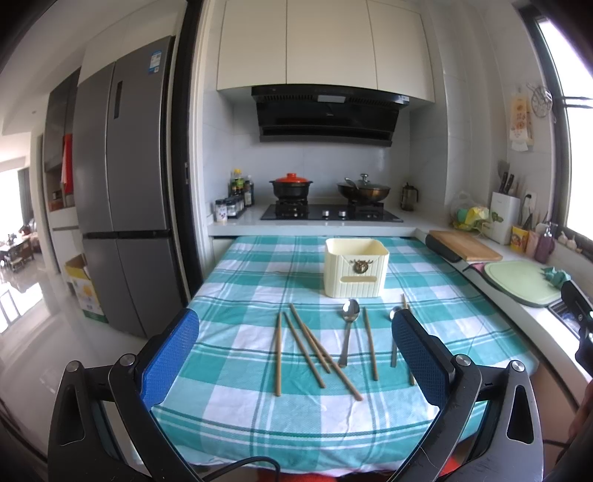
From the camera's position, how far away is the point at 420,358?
0.077 meters

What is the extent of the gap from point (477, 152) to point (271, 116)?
1225 millimetres

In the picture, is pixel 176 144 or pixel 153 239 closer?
pixel 176 144

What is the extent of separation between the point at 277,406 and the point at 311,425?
6.3 cm

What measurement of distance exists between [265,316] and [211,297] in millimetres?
175

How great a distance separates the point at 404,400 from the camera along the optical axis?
278 millimetres

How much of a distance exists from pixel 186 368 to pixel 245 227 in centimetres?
76.8

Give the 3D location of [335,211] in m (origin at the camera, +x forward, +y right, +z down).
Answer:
(1.299, 0.236, -0.201)

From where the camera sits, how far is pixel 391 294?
0.589 m

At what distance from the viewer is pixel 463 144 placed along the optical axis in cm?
93.7

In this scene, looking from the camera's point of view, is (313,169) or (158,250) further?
(313,169)

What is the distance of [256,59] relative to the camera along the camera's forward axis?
920mm

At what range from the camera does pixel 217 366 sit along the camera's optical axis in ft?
1.184

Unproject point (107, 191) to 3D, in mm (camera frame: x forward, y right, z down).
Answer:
(923, -1035, -303)

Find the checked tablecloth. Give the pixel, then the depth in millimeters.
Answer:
(259, 415), 270 millimeters

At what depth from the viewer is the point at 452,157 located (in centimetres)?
96.9

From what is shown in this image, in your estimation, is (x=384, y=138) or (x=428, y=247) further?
(x=384, y=138)

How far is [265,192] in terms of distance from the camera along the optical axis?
1551 mm
